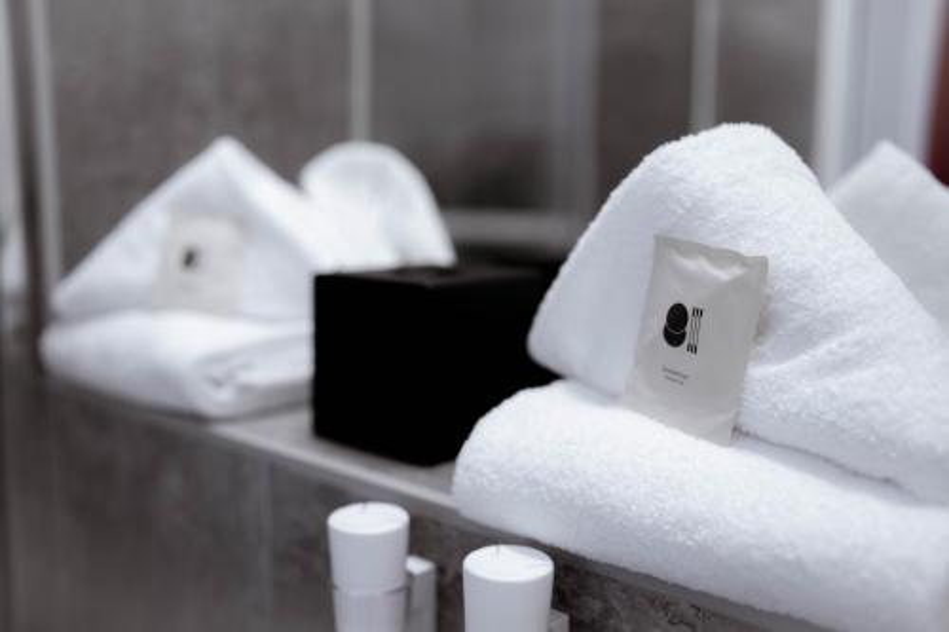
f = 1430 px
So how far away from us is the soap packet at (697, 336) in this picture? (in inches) 28.7 in
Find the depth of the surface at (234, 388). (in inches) 37.4 in
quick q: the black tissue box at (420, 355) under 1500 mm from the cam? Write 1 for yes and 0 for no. 1
